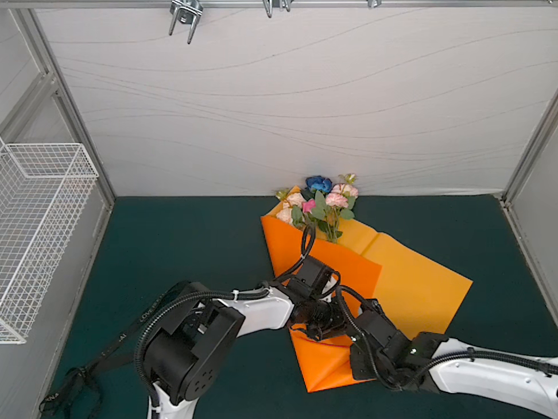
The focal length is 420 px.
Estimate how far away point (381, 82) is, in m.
0.985
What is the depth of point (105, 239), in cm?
115.8
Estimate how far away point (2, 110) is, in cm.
81.6
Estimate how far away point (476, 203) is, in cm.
125.3
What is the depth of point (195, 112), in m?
1.047
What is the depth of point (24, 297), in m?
0.604
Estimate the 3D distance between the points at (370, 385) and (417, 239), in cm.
44.4
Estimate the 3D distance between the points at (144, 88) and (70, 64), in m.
0.163
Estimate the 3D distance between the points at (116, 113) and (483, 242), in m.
1.019
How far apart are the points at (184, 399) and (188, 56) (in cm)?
74.4
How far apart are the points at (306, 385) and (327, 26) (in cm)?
76.4
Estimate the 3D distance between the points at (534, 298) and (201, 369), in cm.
87.7
